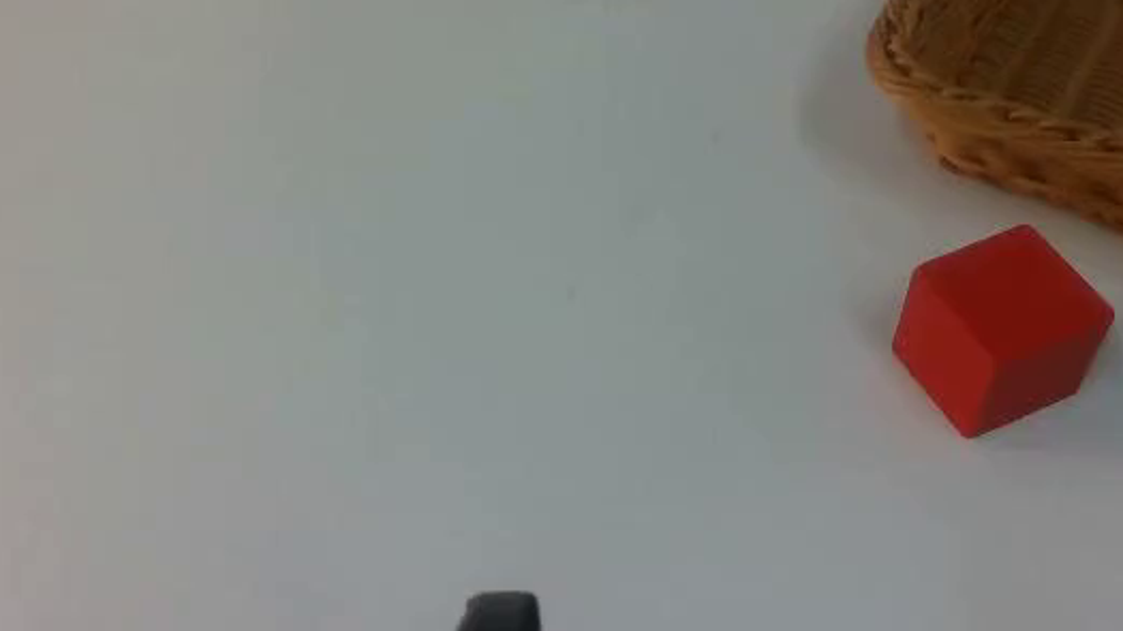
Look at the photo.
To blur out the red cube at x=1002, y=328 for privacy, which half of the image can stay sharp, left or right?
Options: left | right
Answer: left
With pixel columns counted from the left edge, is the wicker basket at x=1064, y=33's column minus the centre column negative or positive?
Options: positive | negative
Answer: positive
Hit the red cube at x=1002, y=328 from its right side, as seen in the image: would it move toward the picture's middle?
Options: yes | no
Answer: yes
